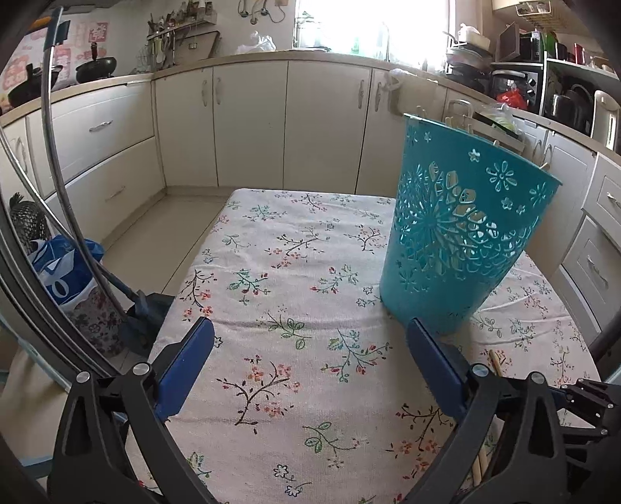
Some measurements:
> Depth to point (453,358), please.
Its depth is about 7.2 centimetres.
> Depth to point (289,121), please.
Its depth is about 98.6 centimetres.
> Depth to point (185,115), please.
Its depth is about 96.6 centimetres.
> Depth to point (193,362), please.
Its depth is about 8.4 centimetres.
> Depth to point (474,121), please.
Its depth is about 65.0 centimetres.
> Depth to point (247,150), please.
Its depth is about 109.0 centimetres.
